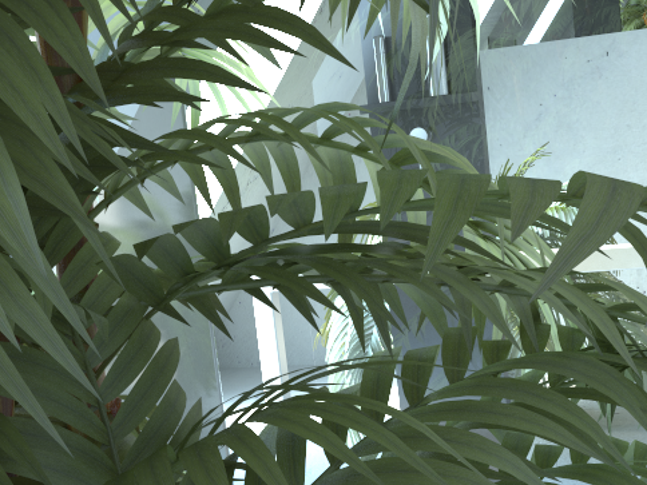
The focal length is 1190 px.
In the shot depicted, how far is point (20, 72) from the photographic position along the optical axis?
0.40 meters

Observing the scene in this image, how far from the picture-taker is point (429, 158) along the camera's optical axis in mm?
687

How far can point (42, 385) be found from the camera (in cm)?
53

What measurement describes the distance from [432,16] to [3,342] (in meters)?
0.37

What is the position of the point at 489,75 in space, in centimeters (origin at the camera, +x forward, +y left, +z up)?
(167, -23, 23)

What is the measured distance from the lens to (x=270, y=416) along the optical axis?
0.46 m

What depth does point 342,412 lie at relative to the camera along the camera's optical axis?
0.46 m

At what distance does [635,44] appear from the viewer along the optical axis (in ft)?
5.27

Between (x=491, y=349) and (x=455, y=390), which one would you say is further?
(x=491, y=349)

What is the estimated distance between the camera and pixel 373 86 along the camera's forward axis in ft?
5.65

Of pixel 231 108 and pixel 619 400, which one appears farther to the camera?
pixel 231 108

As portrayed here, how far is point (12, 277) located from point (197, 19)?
25cm

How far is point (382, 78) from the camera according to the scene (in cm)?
172

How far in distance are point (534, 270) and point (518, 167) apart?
1103 mm

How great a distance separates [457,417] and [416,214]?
22 cm

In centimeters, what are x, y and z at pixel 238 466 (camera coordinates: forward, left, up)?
(59, 4, -11)

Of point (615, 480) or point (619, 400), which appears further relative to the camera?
point (615, 480)

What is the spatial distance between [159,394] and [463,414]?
147mm

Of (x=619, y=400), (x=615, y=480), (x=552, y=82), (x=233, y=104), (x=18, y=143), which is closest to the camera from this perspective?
(x=18, y=143)

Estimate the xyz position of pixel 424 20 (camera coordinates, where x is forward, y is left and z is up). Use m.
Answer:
(0.62, -0.05, 0.11)

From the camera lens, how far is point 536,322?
2.21 ft

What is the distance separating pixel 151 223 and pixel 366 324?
38cm

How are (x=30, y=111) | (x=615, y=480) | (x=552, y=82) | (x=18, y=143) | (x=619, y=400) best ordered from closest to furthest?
(x=30, y=111)
(x=18, y=143)
(x=619, y=400)
(x=615, y=480)
(x=552, y=82)
